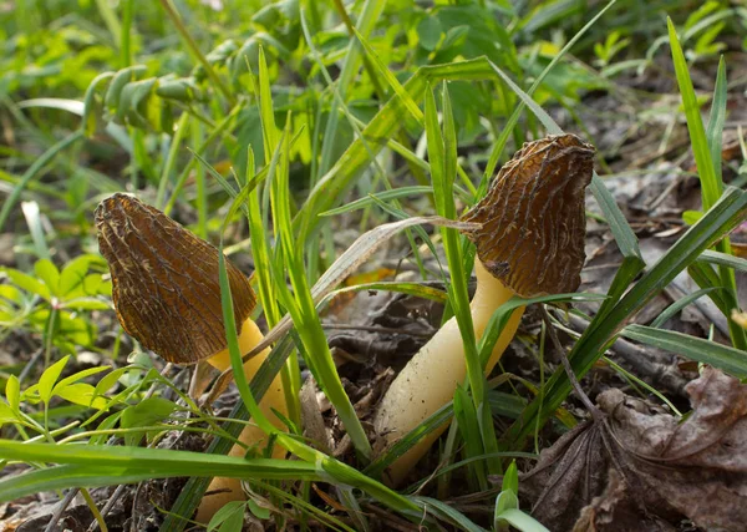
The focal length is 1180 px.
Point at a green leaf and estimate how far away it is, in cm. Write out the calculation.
Position in the image: (694, 125)
Opposite edges: (669, 20), (714, 202)
Size in the image = √((714 - 669)² + (202 - 20)²) = 187 px
Actual size ≈ 4.5 cm
Depth = focal length · actual size / size in the image = 1180 · 4.5 / 187 = 28.4 cm
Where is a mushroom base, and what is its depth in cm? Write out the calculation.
Position in the image: (438, 373)
Opposite edges: (389, 480), (501, 283)
Size in the image = √((501 - 389)² + (480 - 283)²) = 227 px
Actual size ≈ 5.5 cm
Depth = focal length · actual size / size in the image = 1180 · 5.5 / 227 = 28.6 cm
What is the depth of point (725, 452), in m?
0.25
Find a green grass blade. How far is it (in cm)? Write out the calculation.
Position in the image: (308, 305)
Opposite edges: (288, 121), (365, 457)
Size in the image = √((365 - 288)² + (457 - 121)²) = 345 px
Actual size ≈ 7.5 cm
Depth = focal length · actual size / size in the image = 1180 · 7.5 / 345 = 25.7 cm
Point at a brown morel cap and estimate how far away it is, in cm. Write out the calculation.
Position in the image: (167, 282)
Opposite edges: (105, 199), (219, 350)
Size in the image = √((219 - 105)² + (350 - 199)²) = 189 px
Actual size ≈ 4.4 cm
Depth = focal length · actual size / size in the image = 1180 · 4.4 / 189 = 27.5 cm
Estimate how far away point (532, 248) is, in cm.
26.5
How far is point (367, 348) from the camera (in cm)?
33.4
